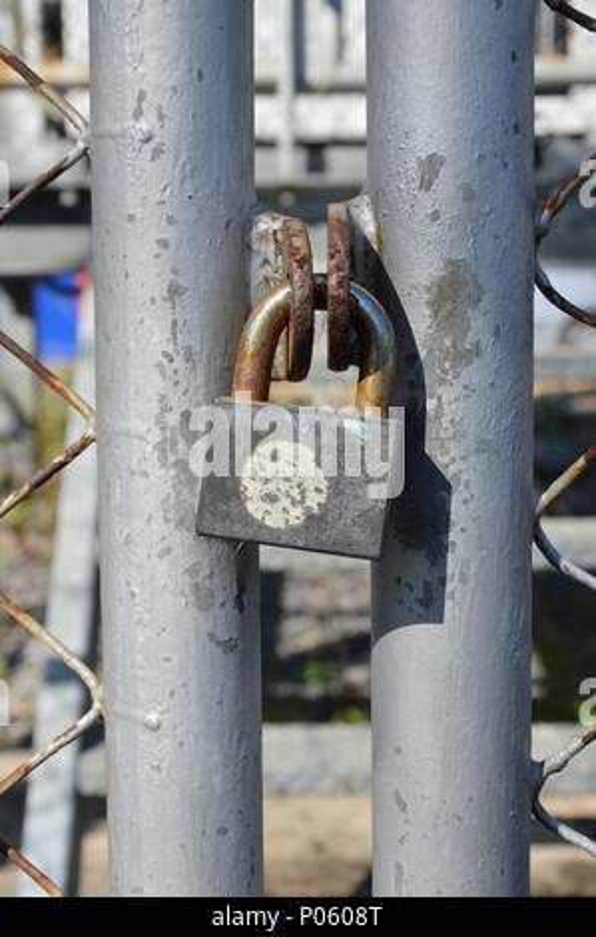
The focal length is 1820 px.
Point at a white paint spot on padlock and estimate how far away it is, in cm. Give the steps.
Location: (284, 485)
Edges: (264, 443), (301, 523)
Size in pixels = √((301 − 264)² + (523 − 443)²) = 88 px
True size ≈ 2.7 cm
Depth = focal length × true size / size in pixels = 1820 × 2.7 / 88 = 55.8 cm
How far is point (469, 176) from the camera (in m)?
0.558
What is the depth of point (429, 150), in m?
0.558
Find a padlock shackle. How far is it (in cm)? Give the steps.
Location: (278, 323)
Edges: (240, 345), (395, 349)
Size in pixels = √((395 − 240)² + (349 − 345)²) = 155 px
True size ≈ 4.8 cm
Depth = focal length × true size / size in pixels = 1820 × 4.8 / 155 = 56.4 cm
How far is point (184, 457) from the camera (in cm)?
57.3
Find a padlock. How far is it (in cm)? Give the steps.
Location: (303, 447)
Edges: (282, 545), (351, 286)
Size in pixels = √((351 − 282)² + (545 − 286)²) = 268 px
True size ≈ 8.2 cm
Depth = focal length × true size / size in pixels = 1820 × 8.2 / 268 = 55.7 cm
